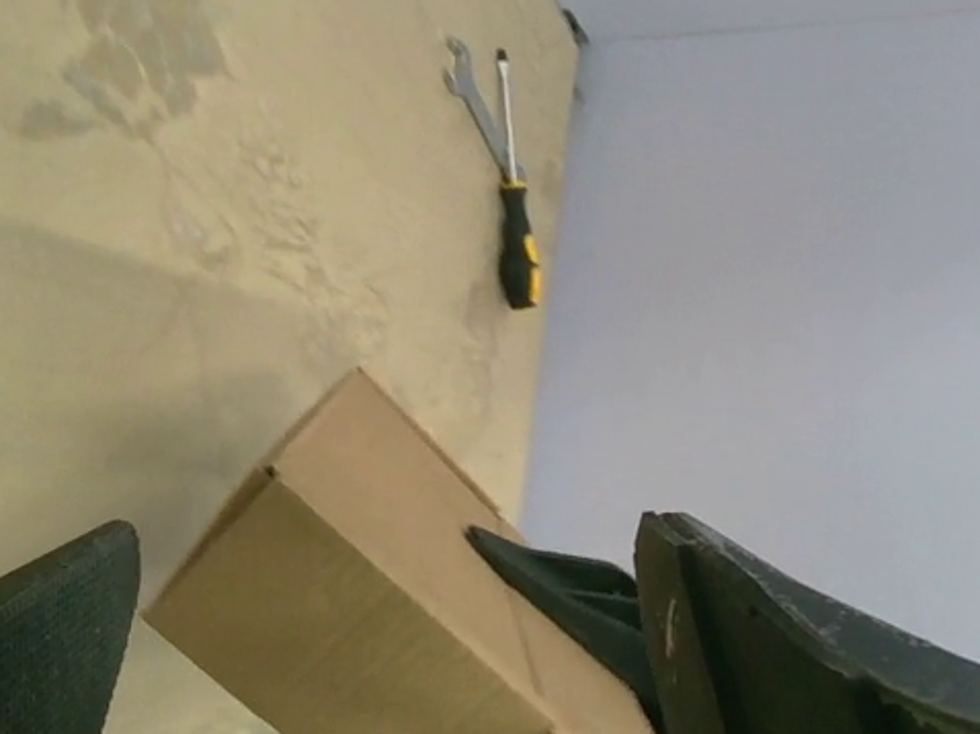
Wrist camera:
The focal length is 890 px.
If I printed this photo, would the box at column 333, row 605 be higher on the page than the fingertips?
no

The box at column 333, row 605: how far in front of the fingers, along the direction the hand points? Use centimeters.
2.0

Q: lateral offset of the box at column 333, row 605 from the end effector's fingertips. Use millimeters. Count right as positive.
-19

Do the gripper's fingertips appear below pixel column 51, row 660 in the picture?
no

